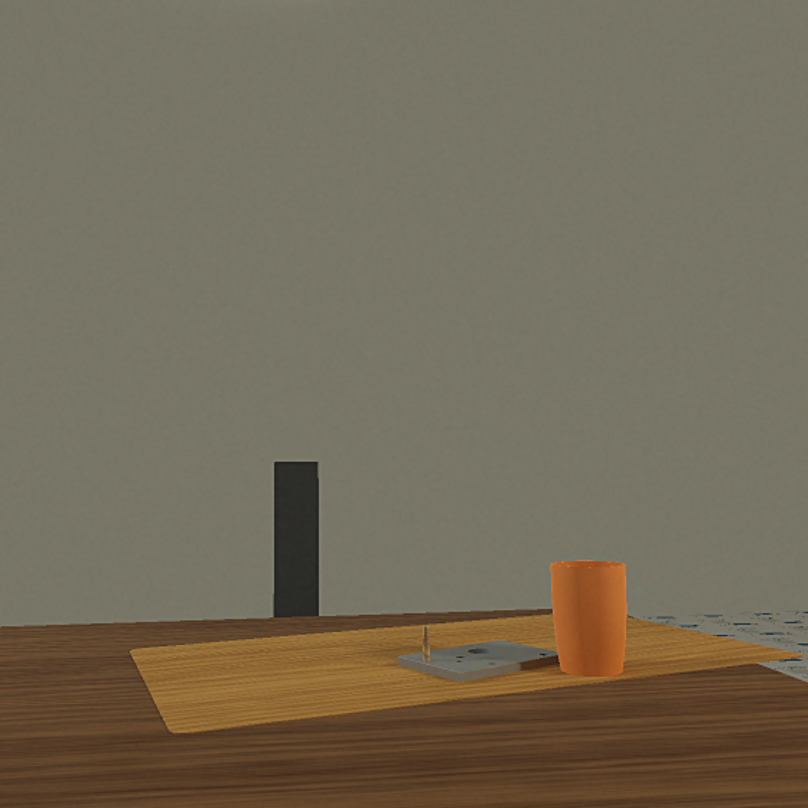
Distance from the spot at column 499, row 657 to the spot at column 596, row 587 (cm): 12
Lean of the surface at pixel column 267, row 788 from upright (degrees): 90
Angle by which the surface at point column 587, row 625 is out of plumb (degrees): 3
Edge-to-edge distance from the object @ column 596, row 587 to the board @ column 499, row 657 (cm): 1
